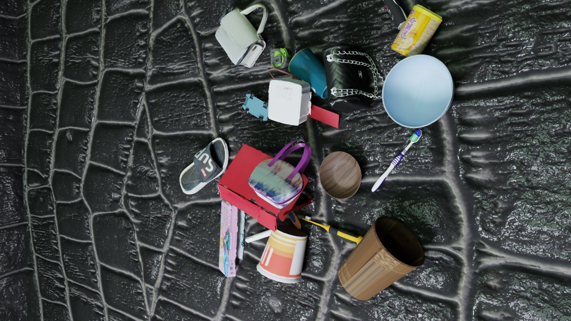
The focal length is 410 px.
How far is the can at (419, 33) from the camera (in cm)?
88.1
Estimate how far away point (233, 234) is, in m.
1.245
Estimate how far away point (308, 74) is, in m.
1.005
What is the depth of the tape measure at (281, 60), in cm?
113.1
